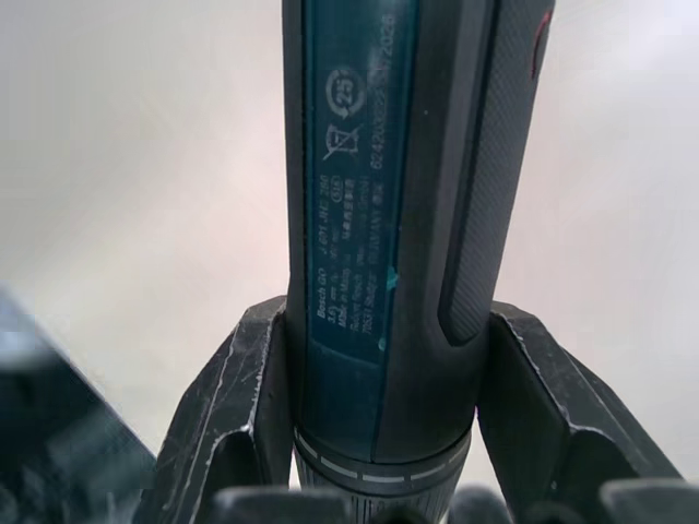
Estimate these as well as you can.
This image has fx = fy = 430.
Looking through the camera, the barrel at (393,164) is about 6 cm away.
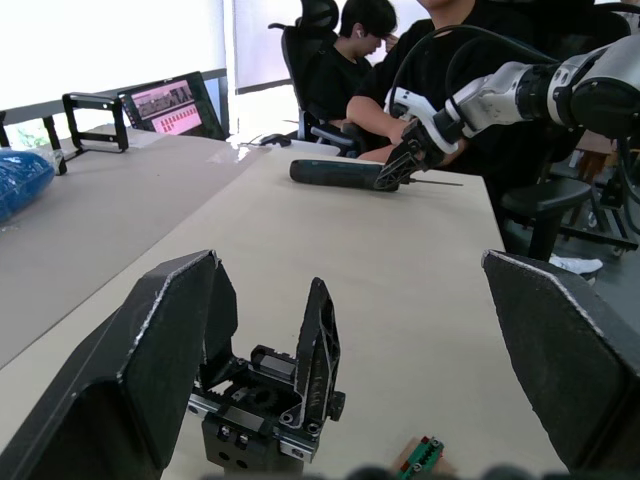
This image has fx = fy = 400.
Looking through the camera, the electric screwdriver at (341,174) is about 60 cm away.
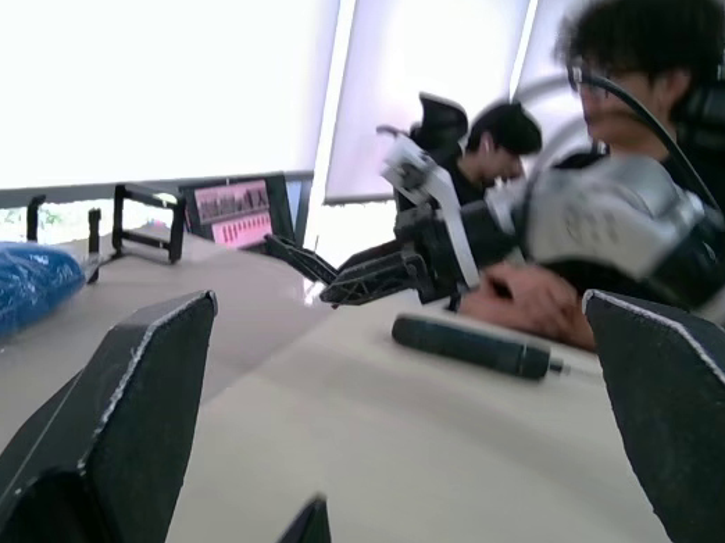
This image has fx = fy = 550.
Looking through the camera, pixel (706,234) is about 33 cm away.
